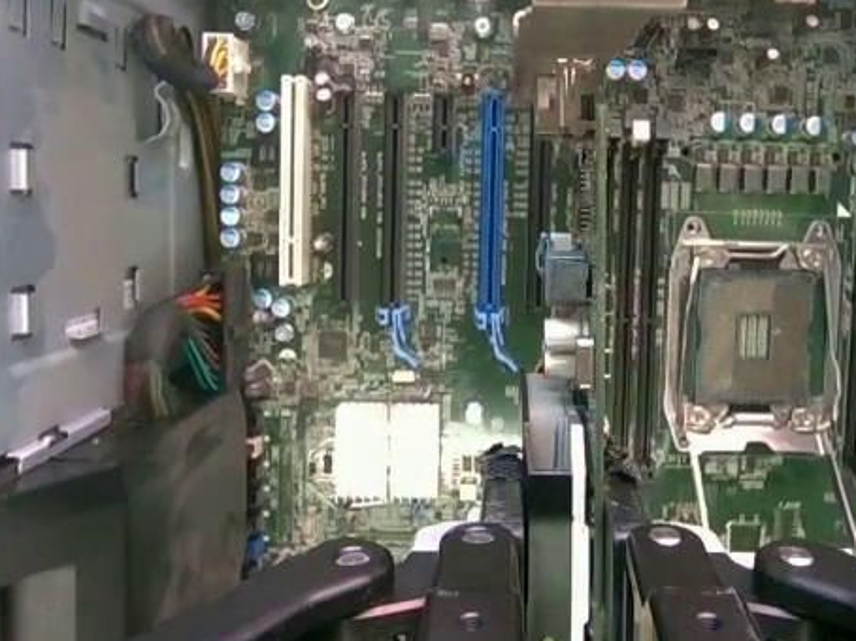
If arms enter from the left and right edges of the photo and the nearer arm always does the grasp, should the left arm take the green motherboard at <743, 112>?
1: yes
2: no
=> 2
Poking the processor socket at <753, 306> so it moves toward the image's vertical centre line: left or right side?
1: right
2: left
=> 1
